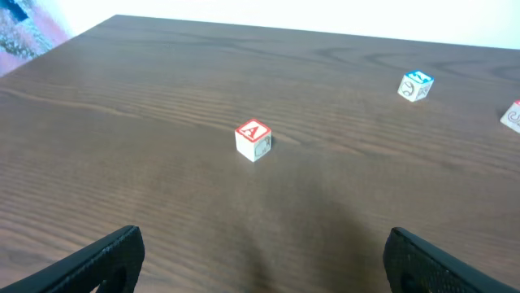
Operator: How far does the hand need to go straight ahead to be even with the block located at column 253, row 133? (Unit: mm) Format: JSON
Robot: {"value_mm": 195}
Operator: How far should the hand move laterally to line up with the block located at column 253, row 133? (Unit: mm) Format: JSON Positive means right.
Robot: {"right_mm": -9}
